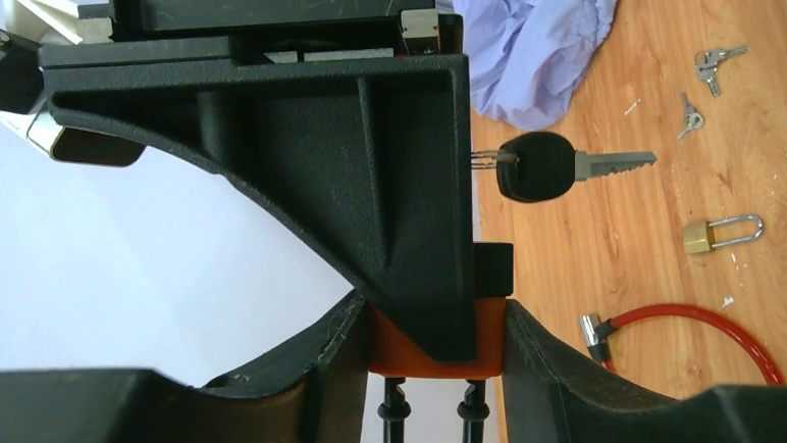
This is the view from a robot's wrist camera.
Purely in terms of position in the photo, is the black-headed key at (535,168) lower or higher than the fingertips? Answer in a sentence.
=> The black-headed key at (535,168) is higher in the photo.
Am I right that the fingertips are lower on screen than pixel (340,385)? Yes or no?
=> No.
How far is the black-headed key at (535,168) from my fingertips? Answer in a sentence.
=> The black-headed key at (535,168) lies roughly 5.5 cm from the fingertips.
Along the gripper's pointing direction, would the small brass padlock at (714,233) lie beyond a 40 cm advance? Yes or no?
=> No
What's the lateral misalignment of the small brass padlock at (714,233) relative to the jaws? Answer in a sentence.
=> The lateral shift required before the jaws line up with the small brass padlock at (714,233) is 26.7 cm right.
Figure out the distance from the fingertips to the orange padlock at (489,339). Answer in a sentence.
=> The straight-line distance between the gripper tips and the orange padlock at (489,339) is 2.6 cm.
